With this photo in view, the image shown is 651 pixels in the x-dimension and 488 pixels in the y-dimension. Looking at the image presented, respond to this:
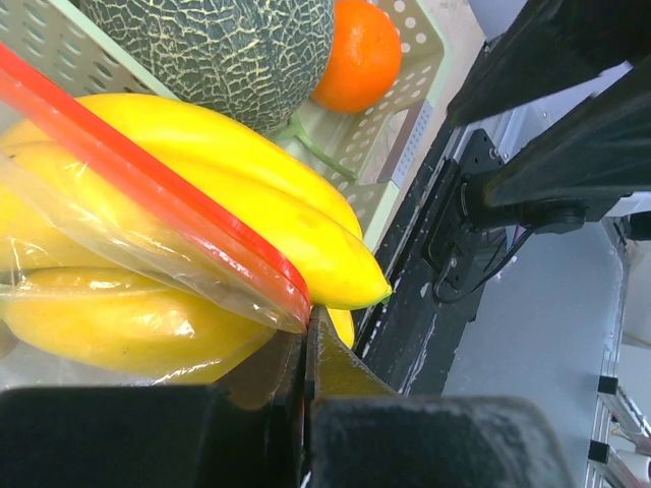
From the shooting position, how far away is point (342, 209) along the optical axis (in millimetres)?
165

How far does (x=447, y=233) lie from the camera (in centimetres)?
42.0

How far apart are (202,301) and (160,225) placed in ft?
0.092

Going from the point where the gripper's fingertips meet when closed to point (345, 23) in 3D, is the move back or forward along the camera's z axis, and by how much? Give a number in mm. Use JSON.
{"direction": "forward", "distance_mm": 118}

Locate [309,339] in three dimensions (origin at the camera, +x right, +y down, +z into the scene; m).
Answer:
(-0.006, 0.025, 0.108)

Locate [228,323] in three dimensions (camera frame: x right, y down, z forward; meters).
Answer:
(-0.032, 0.024, 0.125)

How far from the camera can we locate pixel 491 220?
0.414 meters

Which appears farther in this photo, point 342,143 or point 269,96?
point 342,143

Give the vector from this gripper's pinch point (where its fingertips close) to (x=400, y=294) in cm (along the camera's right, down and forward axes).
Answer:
(7.4, 1.9, 22.5)

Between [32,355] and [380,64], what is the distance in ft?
0.845

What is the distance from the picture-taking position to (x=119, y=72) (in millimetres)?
158

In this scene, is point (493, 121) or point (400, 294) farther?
point (493, 121)

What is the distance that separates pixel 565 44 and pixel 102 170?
0.552 ft

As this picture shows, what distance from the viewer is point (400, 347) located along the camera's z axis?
366 mm

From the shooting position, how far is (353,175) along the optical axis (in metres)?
0.282

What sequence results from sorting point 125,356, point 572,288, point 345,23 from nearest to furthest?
point 125,356 → point 345,23 → point 572,288

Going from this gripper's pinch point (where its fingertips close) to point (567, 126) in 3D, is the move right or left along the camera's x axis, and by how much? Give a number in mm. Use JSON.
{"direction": "right", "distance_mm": 84}

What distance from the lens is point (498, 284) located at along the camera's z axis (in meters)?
0.485

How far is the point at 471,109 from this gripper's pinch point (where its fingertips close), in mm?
110

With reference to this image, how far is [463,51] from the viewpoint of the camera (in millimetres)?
495

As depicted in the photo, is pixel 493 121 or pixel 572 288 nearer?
pixel 493 121

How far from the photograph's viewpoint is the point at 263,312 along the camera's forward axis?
0.366ft

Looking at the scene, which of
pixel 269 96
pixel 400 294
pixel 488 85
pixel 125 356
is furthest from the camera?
pixel 400 294

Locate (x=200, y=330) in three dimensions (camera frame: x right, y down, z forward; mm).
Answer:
(-40, 26, 122)

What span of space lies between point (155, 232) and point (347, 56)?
0.210 meters

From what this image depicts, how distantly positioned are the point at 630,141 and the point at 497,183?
4.2cm

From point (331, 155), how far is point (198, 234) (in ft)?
0.775
